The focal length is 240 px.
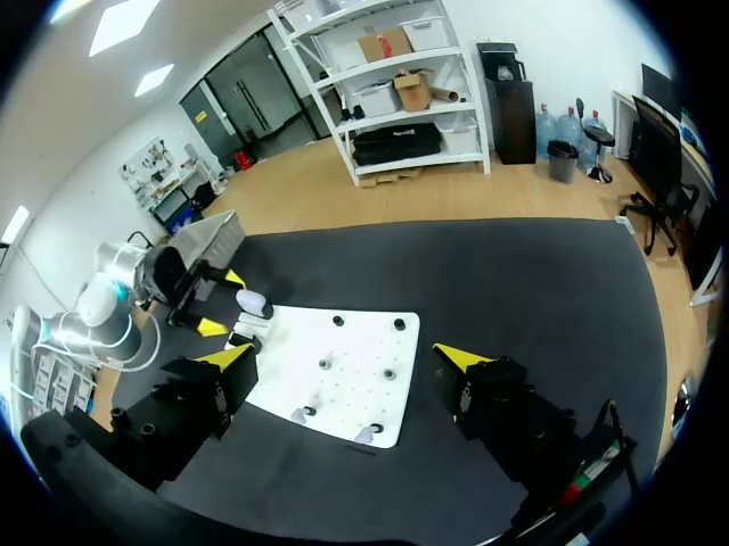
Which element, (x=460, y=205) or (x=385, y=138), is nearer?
(x=460, y=205)

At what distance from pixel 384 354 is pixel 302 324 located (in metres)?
0.13

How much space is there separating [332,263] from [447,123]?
1.74m

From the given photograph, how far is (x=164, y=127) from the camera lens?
255.1cm

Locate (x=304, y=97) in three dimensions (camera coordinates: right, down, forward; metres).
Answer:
(-0.698, -2.539, 2.954)

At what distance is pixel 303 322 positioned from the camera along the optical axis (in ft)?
1.08

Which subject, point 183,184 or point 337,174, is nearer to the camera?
point 337,174

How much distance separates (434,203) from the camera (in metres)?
1.55

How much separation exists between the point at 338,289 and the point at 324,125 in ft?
12.01

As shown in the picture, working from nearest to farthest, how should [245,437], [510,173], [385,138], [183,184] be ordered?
[245,437], [510,173], [385,138], [183,184]

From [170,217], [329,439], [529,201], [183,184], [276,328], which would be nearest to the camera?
[329,439]

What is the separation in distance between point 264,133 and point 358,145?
8.182 feet

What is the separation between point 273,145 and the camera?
3.64m

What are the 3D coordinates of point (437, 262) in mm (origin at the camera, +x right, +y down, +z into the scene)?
(120, -4, 319)

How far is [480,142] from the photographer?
1.47m

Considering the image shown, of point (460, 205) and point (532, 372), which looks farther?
point (460, 205)

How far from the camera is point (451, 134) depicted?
146.2cm

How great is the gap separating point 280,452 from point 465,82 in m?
2.31

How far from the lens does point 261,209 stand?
2.46 meters

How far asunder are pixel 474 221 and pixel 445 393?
1.058ft

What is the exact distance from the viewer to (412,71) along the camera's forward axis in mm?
1208

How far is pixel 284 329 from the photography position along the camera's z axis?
0.33 meters

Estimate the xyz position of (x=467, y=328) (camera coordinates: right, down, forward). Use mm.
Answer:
(132, 72, 244)
